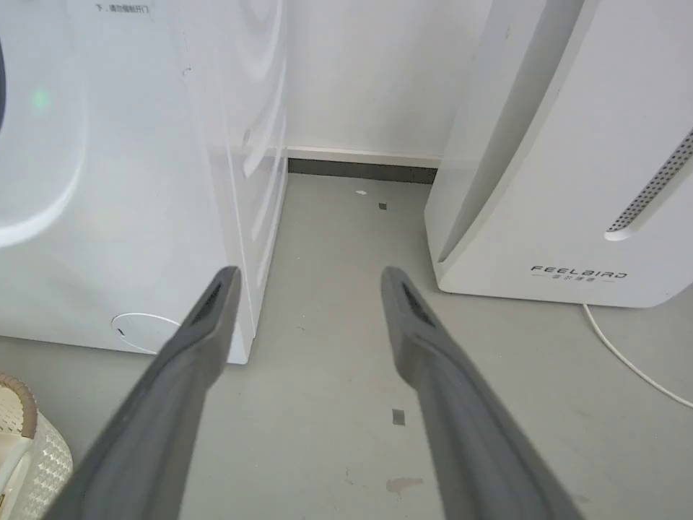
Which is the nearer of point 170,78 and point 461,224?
point 170,78

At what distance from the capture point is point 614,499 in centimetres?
45.6

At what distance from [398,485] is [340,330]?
0.227 meters

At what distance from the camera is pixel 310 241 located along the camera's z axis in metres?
0.723

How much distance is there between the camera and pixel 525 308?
25.80 inches

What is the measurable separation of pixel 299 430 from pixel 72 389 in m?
0.325

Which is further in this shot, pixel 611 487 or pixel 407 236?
pixel 407 236

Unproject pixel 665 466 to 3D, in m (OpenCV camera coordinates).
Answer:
(0.418, 0.271, 0.492)

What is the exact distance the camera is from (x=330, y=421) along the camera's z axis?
1.582 ft

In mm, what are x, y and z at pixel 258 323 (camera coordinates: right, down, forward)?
(-144, 104, 575)

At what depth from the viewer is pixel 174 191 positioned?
26.4 centimetres

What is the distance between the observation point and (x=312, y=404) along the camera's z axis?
1.622ft

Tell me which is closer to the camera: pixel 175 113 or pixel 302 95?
pixel 175 113

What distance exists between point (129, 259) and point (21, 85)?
0.535 ft

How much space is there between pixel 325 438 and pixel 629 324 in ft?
1.823

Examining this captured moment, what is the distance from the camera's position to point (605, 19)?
320 mm

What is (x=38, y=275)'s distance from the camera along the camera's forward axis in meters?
0.346

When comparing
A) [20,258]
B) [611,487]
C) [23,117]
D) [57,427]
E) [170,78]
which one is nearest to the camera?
[170,78]

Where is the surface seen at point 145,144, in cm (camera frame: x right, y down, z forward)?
(-14.0, -8.1, 23.4)

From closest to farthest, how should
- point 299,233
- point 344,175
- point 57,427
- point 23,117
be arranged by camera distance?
point 23,117 → point 57,427 → point 299,233 → point 344,175

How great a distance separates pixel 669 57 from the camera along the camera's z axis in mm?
341

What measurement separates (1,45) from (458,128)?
0.568 m

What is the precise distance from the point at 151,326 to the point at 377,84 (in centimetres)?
61.3
